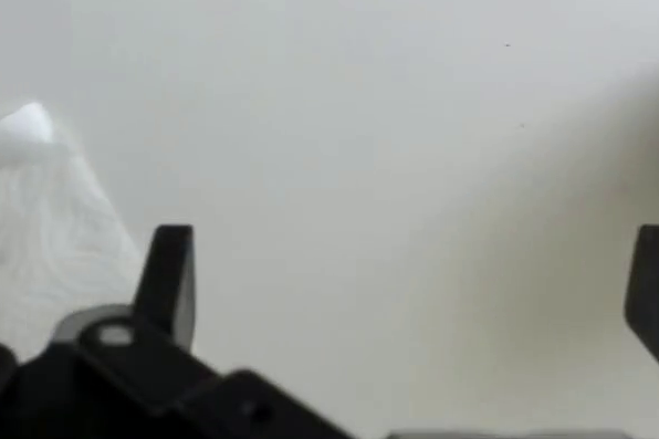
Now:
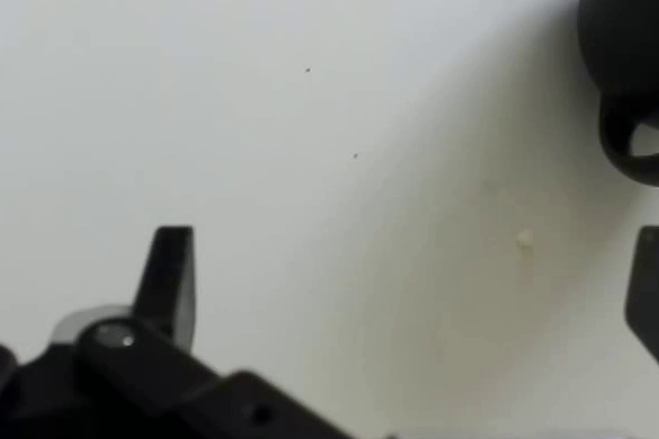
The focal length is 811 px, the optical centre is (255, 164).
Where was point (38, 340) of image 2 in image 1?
[244, 178]
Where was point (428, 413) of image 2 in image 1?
[513, 344]
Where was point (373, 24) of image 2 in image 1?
[571, 27]
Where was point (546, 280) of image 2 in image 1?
hidden
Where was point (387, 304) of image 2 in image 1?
[508, 249]
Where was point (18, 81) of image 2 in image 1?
out of view
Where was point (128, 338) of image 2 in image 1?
on the gripper
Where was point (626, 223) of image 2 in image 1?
out of view
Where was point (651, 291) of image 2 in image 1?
on the gripper
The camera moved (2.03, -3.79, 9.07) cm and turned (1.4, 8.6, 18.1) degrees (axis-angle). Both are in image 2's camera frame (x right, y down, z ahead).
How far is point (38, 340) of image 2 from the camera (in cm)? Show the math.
Same point in image 1: (244, 178)
Lens distortion: small
With the camera's turn undone = (244, 178) rotated by (-1.4, -8.6, -18.1) degrees = (131, 220)
Disparity in y = 220 - 340 = -120 px
Pixels from centre = 220 - 164 = 56 px
Depth = (focal length * move down - pixels from centre * move ahead) / disparity = (811 * (-3.79) - 56 * 9.07) / (-120) = (-3073.69 - 507.92) / (-120) = -3581.61 / (-120) = 29.8 cm
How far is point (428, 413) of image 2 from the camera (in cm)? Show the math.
Same point in image 1: (513, 344)
Lens distortion: small
With the camera's turn undone = (513, 344) rotated by (-1.4, -8.6, -18.1) degrees = (431, 290)
Disparity in y = 290 - 413 = -123 px
Pixels from centre = 290 - 164 = 126 px
Depth = (focal length * move down - pixels from centre * move ahead) / disparity = (811 * (-3.79) - 126 * 9.07) / (-123) = (-3073.69 - 1142.82) / (-123) = -4216.51 / (-123) = 34.3 cm
